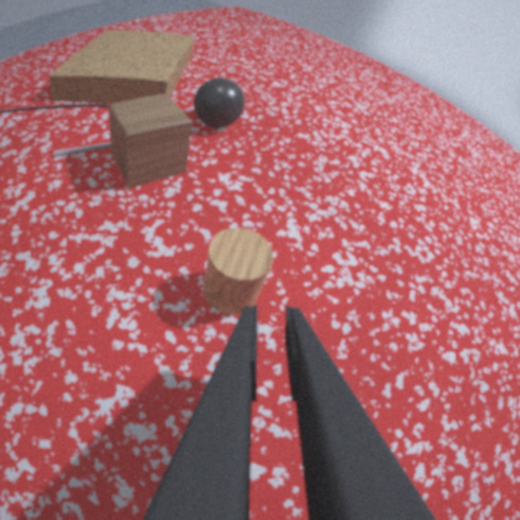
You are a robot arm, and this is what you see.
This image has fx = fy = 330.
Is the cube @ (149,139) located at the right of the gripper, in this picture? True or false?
False

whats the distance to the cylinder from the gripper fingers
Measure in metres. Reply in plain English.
I estimate 0.03 m.

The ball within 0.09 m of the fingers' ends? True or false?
False

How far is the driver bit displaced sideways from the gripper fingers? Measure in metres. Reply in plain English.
Looks like 0.13 m to the left.

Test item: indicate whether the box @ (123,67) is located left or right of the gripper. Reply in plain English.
Easy: left.

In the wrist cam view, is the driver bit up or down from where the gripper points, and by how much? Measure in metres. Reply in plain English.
That's 0.07 m up, gripper frame.

